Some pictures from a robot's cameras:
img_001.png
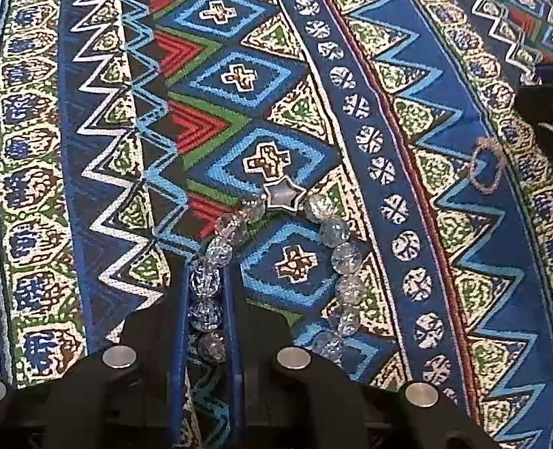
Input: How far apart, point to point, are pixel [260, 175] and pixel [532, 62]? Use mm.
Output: 173 millimeters
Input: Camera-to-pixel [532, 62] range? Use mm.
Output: 191 millimeters
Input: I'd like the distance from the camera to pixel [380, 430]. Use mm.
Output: 71 millimeters
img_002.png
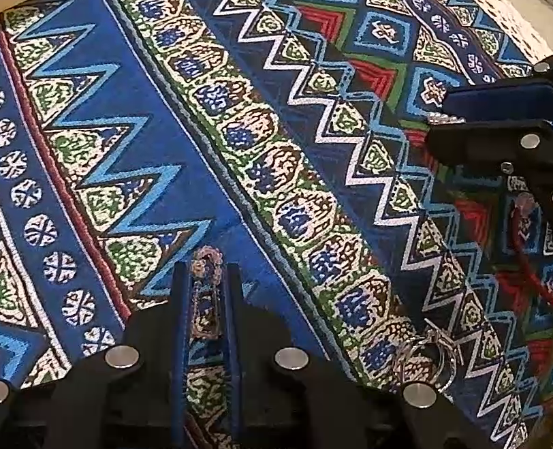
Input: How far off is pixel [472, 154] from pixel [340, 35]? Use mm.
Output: 80 millimeters
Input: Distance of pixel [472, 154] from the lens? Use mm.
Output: 141 millimeters
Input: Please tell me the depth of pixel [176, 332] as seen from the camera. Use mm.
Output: 90 millimeters
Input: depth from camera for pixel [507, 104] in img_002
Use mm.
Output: 149 millimeters
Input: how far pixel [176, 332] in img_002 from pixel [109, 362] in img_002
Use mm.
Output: 18 millimeters
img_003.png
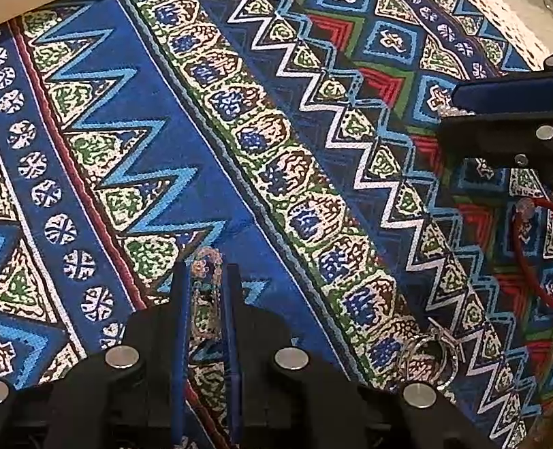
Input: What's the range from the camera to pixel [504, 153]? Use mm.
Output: 129 millimeters
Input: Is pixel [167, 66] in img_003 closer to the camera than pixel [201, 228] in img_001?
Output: no
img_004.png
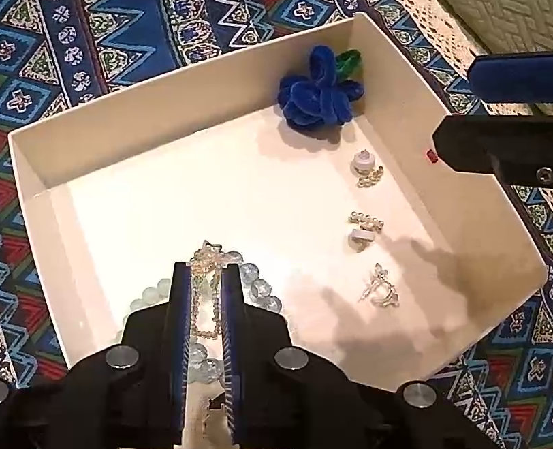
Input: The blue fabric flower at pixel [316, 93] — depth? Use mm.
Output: 220 millimeters
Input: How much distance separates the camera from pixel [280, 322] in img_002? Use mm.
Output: 99 millimeters
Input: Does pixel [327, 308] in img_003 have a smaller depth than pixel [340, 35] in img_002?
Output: yes
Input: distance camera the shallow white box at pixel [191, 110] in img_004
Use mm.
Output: 215 millimeters
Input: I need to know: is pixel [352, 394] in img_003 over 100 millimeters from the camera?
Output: no
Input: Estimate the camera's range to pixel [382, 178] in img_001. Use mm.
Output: 153 millimeters
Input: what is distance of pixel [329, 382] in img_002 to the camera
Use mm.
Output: 78 millimeters
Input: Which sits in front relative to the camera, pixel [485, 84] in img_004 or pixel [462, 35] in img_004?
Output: pixel [485, 84] in img_004
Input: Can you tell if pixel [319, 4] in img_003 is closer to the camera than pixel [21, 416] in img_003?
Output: no
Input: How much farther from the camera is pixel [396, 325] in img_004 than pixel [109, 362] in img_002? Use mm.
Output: 134 millimeters
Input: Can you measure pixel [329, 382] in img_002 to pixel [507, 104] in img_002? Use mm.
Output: 134 millimeters
